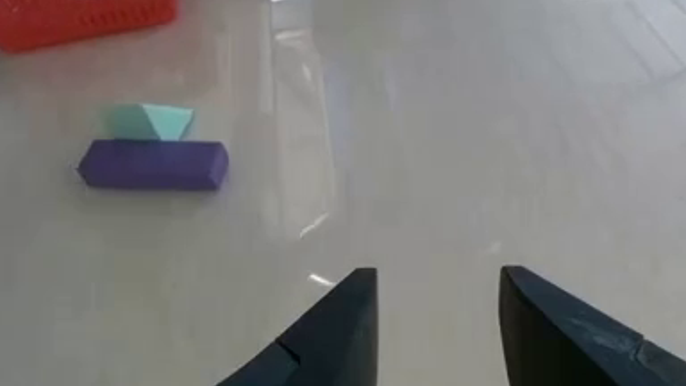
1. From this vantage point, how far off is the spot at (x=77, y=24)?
42.4 centimeters
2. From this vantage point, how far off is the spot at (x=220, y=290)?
27.4 centimeters
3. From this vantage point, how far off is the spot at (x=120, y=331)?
26.7 centimeters
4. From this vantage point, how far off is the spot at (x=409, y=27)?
39.5 centimeters
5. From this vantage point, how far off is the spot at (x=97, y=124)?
36.8 centimeters
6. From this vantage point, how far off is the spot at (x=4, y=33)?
41.9 centimeters
